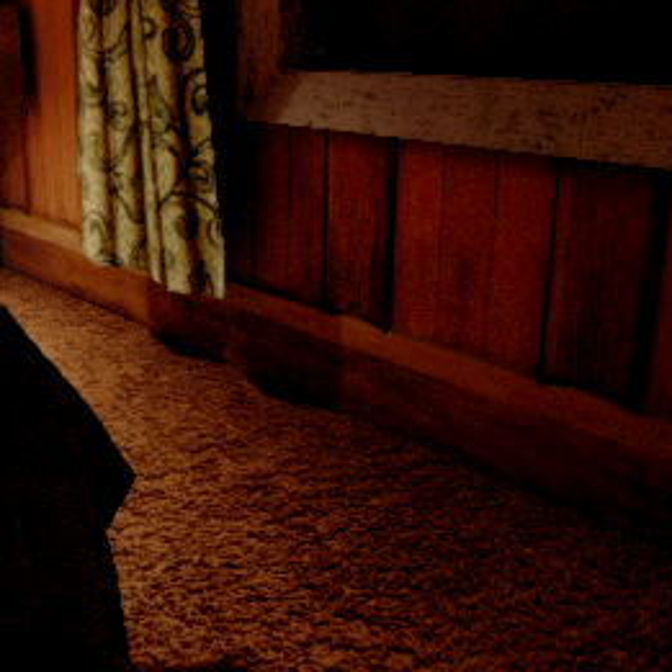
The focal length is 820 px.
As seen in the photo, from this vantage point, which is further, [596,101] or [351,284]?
[351,284]

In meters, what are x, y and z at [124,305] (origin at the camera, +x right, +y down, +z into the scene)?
(-0.59, -0.09, 2.22)

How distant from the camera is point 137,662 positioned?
44.4 inches

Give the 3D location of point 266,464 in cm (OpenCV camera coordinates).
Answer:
(-14, 23, 160)

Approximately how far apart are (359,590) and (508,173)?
70 centimetres

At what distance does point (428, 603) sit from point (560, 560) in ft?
0.80

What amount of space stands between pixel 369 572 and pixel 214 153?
965 millimetres

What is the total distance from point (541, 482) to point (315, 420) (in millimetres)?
444

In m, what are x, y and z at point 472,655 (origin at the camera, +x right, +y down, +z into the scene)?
(0.16, 0.41, 1.21)

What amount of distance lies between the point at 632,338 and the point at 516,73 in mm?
456

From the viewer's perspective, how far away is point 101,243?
1.92m

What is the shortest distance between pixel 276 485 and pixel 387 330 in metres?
0.37

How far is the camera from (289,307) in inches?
72.0

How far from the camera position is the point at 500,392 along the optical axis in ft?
5.14

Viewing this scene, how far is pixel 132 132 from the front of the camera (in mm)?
1795

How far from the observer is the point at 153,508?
1.44 metres

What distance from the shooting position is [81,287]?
2.34m

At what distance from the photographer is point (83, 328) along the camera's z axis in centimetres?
216

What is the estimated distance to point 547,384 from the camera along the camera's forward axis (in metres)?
1.51

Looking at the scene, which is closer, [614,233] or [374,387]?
[614,233]

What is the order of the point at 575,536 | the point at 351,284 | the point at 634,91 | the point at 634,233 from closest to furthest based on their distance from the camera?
the point at 634,91, the point at 634,233, the point at 575,536, the point at 351,284

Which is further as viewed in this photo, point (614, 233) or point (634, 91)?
point (614, 233)

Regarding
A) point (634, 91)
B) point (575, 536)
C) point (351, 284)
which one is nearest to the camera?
point (634, 91)
